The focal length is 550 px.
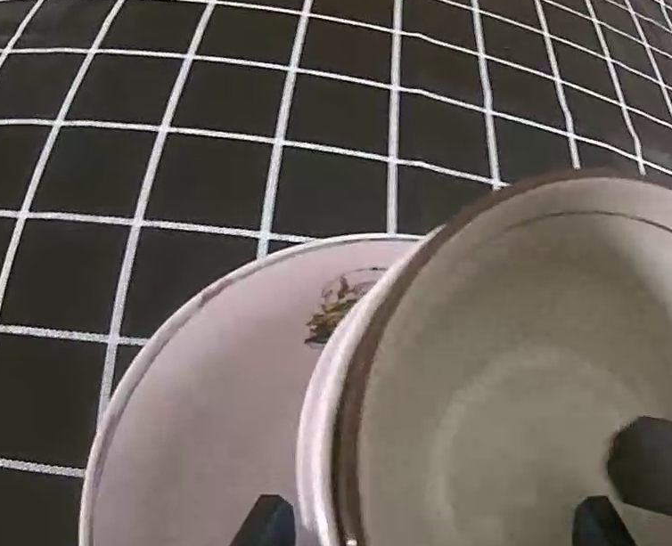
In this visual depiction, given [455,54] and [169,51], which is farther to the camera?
[455,54]

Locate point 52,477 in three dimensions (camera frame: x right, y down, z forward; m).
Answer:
(-0.097, 0.062, 0.154)

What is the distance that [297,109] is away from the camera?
0.24 m

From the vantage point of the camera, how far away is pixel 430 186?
0.23 metres

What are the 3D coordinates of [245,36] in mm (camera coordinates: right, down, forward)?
(-49, -119, 255)

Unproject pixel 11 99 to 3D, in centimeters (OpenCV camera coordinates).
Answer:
(-15.5, -8.6, 21.5)

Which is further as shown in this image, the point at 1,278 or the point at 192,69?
the point at 192,69

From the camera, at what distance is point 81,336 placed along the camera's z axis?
0.18 meters

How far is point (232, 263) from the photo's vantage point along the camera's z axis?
0.657 ft

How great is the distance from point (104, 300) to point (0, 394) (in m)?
0.05

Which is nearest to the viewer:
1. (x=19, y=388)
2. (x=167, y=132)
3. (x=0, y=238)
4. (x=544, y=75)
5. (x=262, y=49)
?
(x=19, y=388)

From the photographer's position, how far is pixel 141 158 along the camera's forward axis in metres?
0.21

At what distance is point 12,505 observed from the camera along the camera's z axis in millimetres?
146

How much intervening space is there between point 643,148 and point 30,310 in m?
0.33

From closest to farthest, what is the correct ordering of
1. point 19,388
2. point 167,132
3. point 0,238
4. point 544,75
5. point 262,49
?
1. point 19,388
2. point 0,238
3. point 167,132
4. point 262,49
5. point 544,75

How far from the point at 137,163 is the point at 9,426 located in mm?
112

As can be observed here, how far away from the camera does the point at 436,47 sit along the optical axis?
28.0cm

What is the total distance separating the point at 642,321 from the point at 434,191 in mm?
136

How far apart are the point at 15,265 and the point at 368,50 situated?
19.4cm

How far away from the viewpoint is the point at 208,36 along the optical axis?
0.822 feet

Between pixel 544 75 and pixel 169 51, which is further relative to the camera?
pixel 544 75

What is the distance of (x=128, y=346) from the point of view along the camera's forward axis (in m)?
0.18
